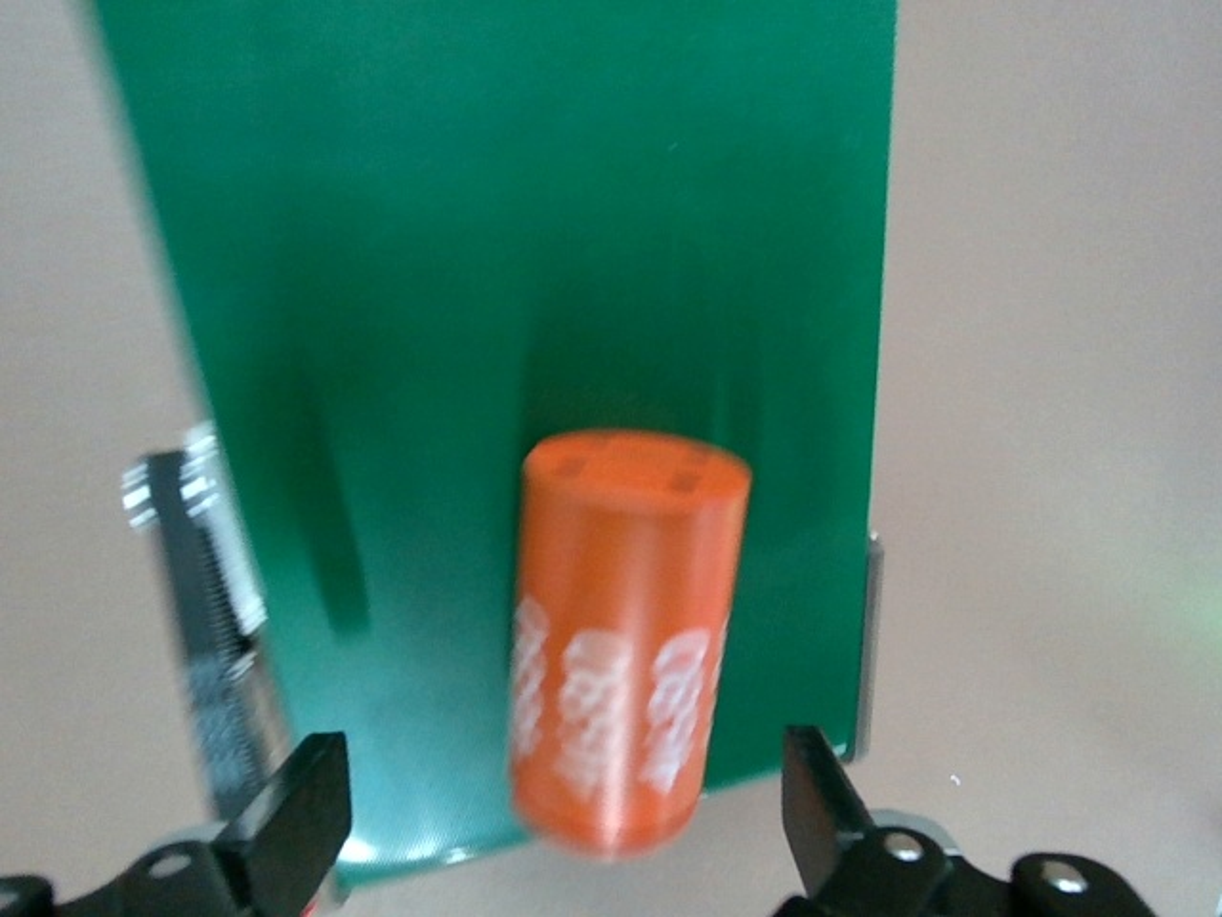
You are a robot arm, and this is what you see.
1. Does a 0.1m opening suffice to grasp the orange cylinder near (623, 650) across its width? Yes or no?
yes
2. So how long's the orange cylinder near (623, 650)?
approx. 0.090m
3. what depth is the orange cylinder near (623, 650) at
approx. 0.141m
